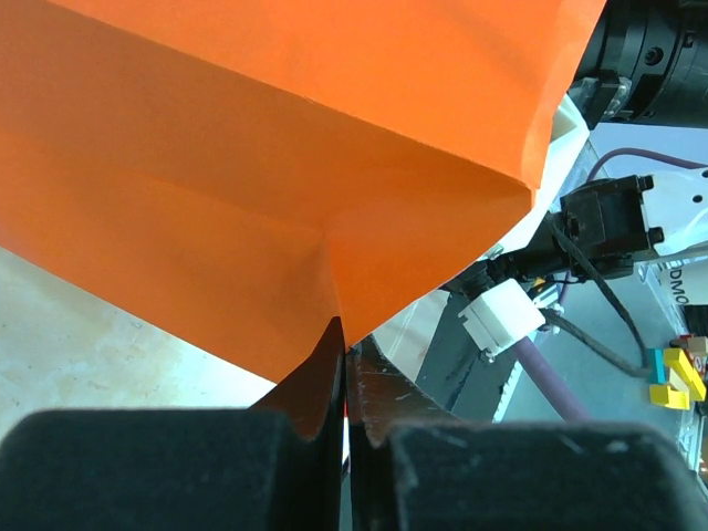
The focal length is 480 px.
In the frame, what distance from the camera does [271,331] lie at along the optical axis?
14.7 centimetres

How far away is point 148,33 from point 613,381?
2.327 ft

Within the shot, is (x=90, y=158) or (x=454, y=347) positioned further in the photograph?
(x=454, y=347)

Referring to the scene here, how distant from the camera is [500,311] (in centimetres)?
15.0

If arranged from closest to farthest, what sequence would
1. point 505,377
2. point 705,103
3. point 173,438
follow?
point 173,438
point 705,103
point 505,377

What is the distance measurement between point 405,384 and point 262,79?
0.219 ft

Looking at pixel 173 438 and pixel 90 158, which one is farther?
pixel 90 158

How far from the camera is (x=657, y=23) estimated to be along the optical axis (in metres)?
0.16

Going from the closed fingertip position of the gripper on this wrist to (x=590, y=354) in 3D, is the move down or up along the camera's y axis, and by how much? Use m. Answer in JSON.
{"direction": "down", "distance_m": 0.096}

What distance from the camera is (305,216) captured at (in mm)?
116

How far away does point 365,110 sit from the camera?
0.319 feet

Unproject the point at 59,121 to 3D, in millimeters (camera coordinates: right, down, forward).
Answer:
(-75, -37, 119)

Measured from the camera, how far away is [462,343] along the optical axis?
18.12 inches

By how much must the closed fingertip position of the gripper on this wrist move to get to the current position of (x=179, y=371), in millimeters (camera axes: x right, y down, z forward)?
(-105, 45, 142)

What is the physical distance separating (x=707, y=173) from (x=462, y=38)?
40.2 centimetres

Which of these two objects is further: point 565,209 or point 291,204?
point 565,209

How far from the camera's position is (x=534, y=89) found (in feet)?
0.32

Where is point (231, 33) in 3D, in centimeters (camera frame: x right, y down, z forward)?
(-2.5, -4.7, 9.5)

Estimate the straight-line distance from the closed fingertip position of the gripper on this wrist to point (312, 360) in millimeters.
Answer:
44

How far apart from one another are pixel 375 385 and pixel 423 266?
33mm

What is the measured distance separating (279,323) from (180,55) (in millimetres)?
77

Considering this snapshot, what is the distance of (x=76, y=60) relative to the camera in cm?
10.4

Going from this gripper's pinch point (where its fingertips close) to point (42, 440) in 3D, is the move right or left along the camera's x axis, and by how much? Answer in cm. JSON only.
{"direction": "left", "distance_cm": 1.9}

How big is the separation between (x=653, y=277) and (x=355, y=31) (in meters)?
0.87

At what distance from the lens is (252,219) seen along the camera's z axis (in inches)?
4.83

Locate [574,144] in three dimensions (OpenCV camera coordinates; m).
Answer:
(0.058, -0.032, 0.126)

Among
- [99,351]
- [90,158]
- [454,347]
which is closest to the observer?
[90,158]
